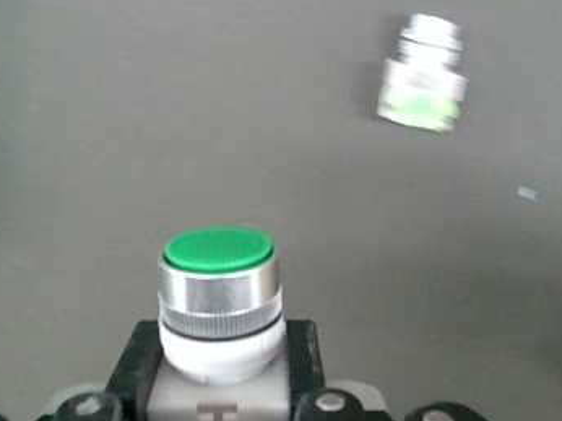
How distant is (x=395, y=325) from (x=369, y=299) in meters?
0.026

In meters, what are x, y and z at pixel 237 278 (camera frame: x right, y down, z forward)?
(-0.009, 0.014, 0.135)

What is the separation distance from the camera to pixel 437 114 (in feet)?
1.197

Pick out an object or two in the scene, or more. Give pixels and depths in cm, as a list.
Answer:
- green button [218,295]: 13.5 cm

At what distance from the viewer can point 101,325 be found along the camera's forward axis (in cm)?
45.2

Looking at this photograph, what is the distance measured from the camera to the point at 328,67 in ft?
1.261

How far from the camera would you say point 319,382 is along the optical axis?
13.3cm

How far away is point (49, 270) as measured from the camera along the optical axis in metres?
0.439

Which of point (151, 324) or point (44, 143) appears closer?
point (151, 324)

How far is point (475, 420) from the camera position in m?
0.116

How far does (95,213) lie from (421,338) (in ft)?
0.781

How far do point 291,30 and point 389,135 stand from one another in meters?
0.090

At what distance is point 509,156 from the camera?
1.309 ft

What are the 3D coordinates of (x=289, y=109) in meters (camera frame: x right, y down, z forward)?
(0.006, -0.064, 0.394)

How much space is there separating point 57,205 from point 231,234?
306mm

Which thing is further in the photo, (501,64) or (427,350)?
(427,350)

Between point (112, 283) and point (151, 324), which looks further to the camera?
point (112, 283)

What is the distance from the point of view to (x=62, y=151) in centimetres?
40.9
